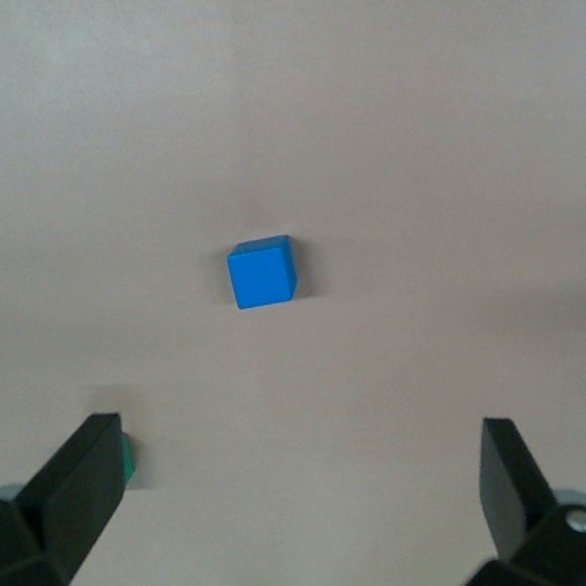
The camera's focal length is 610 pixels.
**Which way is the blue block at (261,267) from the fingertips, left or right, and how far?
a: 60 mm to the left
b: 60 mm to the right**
a

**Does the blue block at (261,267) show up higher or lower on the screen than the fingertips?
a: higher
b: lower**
a

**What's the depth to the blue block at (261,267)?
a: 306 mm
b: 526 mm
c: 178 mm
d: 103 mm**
b

